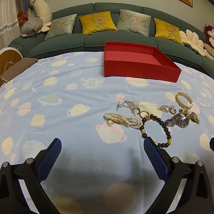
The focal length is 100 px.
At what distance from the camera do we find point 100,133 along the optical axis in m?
0.164

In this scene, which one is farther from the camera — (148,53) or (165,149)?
(148,53)

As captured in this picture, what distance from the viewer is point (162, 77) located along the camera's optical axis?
0.266 m

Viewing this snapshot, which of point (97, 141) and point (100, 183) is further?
point (97, 141)

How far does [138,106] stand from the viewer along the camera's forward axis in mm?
202

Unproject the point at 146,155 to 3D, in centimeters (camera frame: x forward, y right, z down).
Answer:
(13.6, 6.2, 7.4)

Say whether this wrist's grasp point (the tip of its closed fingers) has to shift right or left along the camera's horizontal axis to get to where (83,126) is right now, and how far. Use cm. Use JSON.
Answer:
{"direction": "left", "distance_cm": 3.4}

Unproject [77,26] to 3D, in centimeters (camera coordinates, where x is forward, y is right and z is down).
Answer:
(102.6, -38.7, -110.2)

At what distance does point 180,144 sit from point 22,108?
1.194ft

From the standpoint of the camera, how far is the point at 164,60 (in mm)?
326

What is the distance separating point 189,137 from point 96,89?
236 millimetres

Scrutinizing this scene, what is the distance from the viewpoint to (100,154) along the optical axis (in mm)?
139

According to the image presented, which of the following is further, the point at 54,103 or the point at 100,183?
the point at 54,103

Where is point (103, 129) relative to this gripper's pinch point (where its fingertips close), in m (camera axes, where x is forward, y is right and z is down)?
(0.041, -0.001, -0.002)

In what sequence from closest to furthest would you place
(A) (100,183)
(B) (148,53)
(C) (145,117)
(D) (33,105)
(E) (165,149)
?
(A) (100,183) → (E) (165,149) → (C) (145,117) → (D) (33,105) → (B) (148,53)

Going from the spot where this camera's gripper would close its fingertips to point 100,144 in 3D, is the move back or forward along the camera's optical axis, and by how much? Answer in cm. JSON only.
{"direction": "forward", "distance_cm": 2.2}

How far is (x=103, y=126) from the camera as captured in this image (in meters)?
0.172

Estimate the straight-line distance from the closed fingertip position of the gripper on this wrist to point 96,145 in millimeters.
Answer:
30

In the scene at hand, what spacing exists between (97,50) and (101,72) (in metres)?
0.699

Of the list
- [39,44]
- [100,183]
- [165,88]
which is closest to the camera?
[100,183]

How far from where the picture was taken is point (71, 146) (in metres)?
0.147

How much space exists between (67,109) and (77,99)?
1.31 inches

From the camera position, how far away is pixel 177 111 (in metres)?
0.195

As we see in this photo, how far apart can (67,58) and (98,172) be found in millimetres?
433

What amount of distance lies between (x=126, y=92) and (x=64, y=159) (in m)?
0.186

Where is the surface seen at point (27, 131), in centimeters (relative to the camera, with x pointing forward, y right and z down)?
(15.6, -16.1, 4.8)

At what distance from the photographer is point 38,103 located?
0.209 metres
